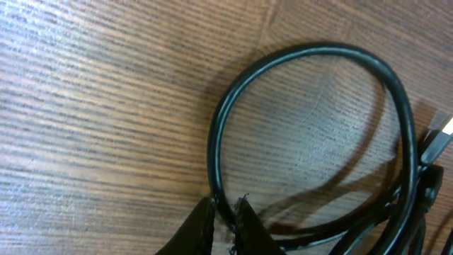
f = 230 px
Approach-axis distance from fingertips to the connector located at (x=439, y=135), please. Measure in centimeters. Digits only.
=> 4
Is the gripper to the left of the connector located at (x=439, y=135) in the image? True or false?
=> True.
